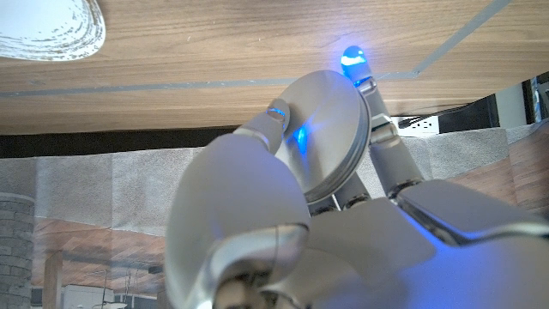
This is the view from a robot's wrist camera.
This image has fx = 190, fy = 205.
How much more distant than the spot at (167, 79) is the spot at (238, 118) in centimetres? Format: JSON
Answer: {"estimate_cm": 19.8}
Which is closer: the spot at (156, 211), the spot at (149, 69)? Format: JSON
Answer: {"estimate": "spot at (149, 69)"}
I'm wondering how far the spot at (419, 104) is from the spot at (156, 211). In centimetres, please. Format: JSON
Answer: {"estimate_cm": 70.5}
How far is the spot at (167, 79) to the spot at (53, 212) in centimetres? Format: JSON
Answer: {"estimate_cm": 56.4}
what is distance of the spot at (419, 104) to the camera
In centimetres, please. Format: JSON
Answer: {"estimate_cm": 43.6}
